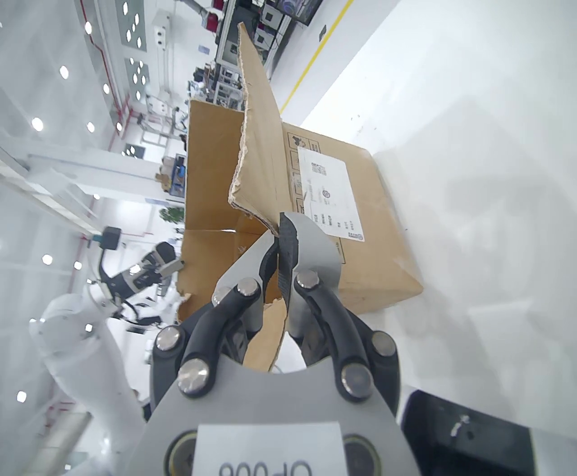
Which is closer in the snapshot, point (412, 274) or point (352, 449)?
point (352, 449)

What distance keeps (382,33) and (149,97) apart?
25.513 feet

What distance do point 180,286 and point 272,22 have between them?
3.77 metres

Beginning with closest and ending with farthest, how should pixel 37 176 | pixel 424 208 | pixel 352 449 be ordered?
pixel 352 449, pixel 424 208, pixel 37 176

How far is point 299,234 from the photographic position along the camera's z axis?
105mm

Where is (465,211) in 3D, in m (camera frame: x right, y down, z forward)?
(0.202, -0.024, 0.216)

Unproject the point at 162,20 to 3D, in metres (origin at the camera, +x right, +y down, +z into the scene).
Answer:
(-2.513, -4.764, 4.446)

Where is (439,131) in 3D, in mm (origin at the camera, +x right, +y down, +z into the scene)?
(202, -127, 251)

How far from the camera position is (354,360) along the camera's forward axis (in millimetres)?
62

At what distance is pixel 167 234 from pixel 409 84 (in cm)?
720.8

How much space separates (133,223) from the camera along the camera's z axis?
20.373 ft

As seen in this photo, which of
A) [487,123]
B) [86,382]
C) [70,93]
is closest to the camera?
[487,123]

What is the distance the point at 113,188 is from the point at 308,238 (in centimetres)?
569.5

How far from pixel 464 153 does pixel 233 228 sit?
0.42 metres

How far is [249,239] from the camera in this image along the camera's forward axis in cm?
51.7

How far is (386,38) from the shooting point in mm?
351

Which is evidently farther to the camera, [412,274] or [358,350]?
[412,274]

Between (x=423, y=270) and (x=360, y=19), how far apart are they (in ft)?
6.85

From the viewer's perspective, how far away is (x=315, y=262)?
0.317ft

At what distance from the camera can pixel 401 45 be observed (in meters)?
0.32

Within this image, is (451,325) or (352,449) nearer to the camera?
(352,449)

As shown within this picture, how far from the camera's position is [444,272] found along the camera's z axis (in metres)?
0.23

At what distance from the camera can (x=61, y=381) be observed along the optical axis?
1.180 ft
